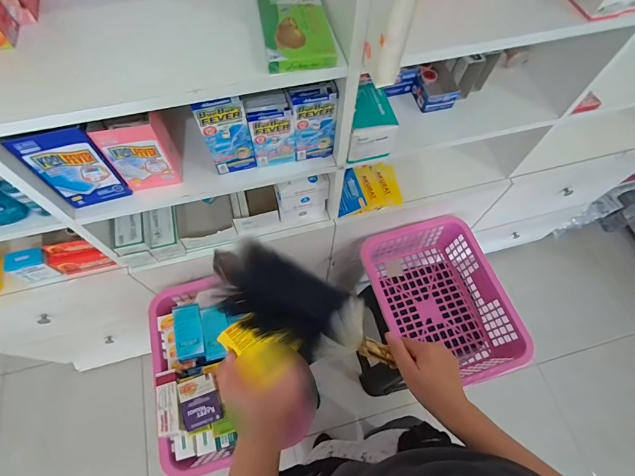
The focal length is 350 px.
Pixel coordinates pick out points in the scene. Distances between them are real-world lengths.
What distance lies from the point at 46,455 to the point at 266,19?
1.636m

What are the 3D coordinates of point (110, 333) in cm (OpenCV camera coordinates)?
(-65.8, 30.5, 111.2)

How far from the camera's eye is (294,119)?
0.569m

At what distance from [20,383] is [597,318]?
2.402 meters

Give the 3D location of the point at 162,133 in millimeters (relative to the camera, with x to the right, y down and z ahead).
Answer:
(-248, -168, 559)

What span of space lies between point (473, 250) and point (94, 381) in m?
1.409

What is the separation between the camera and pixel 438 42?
808 millimetres

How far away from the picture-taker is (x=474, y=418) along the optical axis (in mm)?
418

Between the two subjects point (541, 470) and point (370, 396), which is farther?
point (370, 396)

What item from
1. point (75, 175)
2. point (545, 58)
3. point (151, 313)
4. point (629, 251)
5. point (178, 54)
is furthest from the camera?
point (629, 251)

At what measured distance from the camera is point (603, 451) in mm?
1540

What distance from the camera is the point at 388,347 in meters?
0.456

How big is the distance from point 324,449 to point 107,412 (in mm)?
1094

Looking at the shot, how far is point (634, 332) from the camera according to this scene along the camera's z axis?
4.907ft

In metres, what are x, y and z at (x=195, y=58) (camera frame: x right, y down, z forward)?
(-0.233, -0.345, 0.671)

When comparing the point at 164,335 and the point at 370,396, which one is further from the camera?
the point at 370,396

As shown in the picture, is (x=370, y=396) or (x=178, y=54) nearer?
(x=178, y=54)

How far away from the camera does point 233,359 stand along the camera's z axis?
39.8 cm

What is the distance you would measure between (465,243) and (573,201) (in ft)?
2.405

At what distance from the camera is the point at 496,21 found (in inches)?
26.71

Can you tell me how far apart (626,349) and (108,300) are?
6.719 feet

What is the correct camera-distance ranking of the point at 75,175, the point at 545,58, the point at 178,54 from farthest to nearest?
the point at 545,58 > the point at 178,54 > the point at 75,175

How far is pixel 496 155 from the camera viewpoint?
3.037ft
